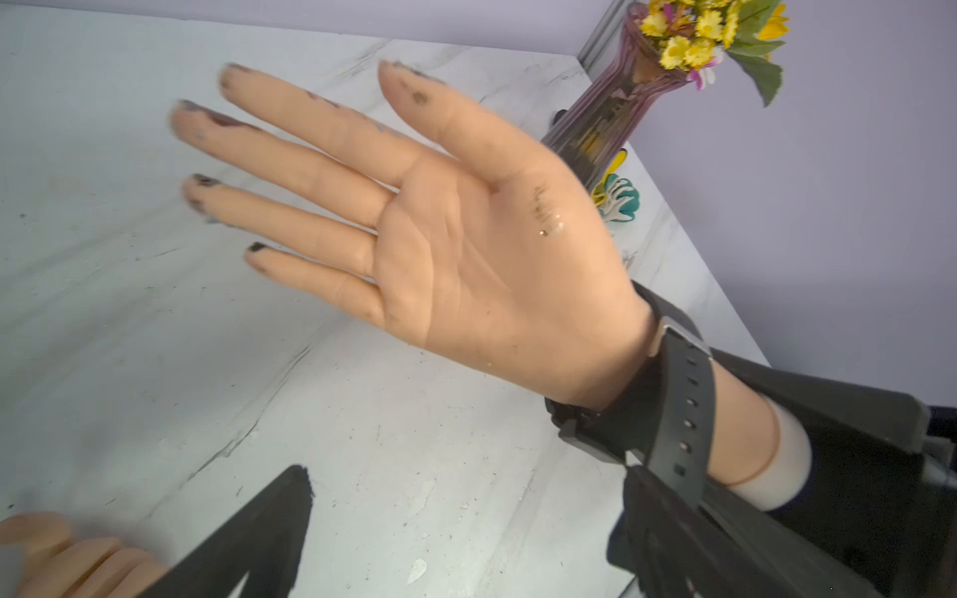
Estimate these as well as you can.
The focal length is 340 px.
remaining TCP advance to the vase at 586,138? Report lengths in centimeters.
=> about 39 centimeters
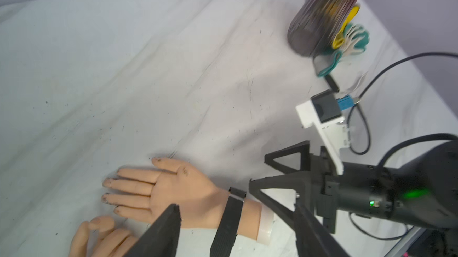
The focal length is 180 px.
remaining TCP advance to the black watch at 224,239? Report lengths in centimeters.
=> about 5 centimeters
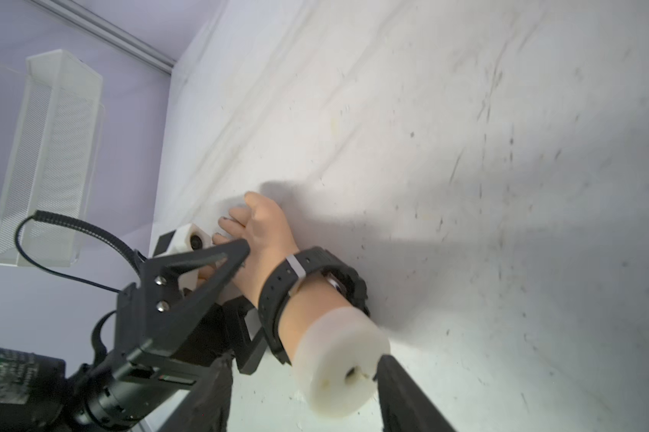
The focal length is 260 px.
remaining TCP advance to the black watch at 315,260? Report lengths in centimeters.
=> about 7 centimeters
